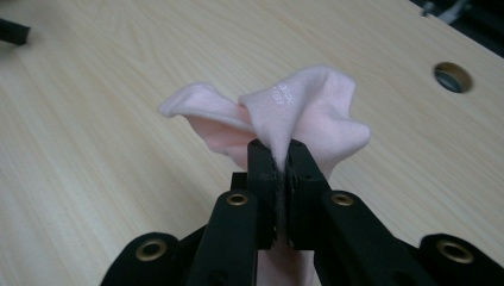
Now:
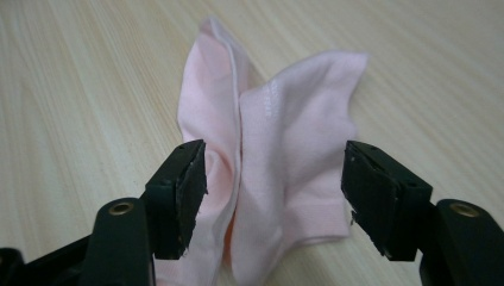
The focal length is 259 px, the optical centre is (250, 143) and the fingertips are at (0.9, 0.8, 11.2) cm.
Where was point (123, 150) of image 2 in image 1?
[83, 196]
